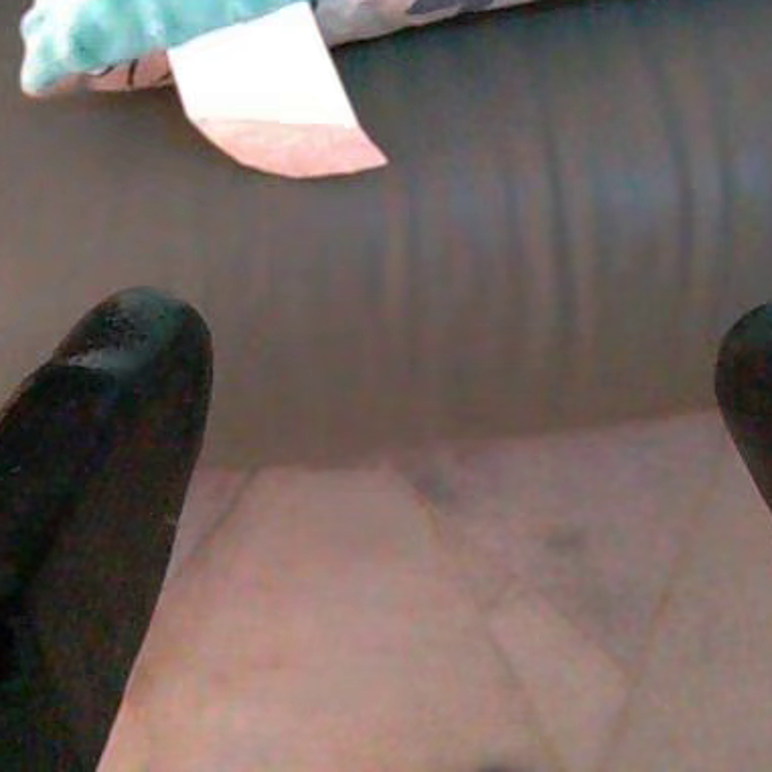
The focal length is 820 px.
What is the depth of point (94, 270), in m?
0.269
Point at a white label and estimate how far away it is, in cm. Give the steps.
Pixel: (274, 96)
Edge pixels: (231, 27), (305, 176)
Size in the image = √((305 − 231)² + (176 − 27)²) = 166 px
True size ≈ 4.9 cm
Distance = focal length × true size ÷ size in the image = 820 × 4.9 ÷ 166 = 24.2 cm
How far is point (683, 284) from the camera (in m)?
0.283
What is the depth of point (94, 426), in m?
0.068
